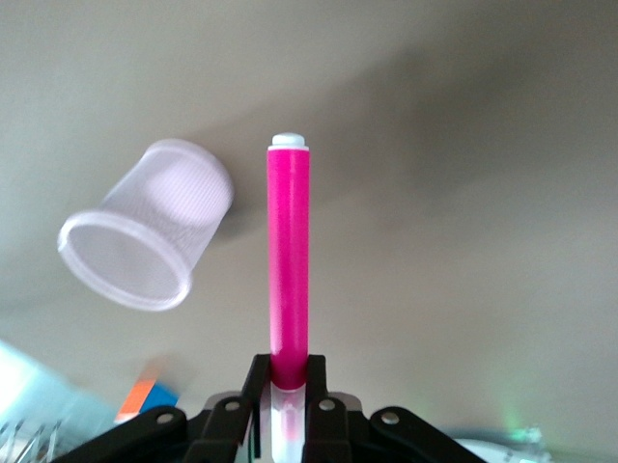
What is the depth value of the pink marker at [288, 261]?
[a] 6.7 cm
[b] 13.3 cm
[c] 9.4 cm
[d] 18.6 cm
b
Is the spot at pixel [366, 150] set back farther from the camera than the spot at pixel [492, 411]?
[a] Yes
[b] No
b
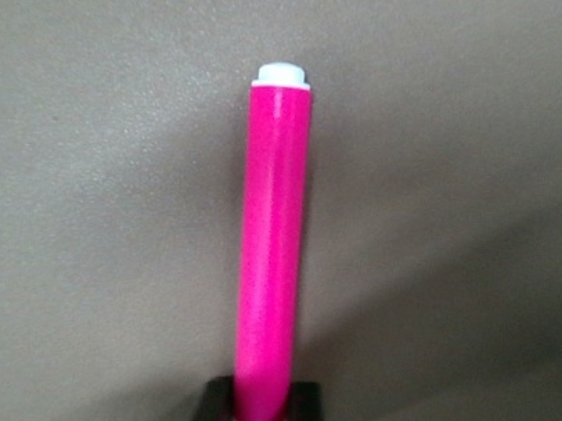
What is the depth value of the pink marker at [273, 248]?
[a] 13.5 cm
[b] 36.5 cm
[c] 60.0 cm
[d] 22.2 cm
a
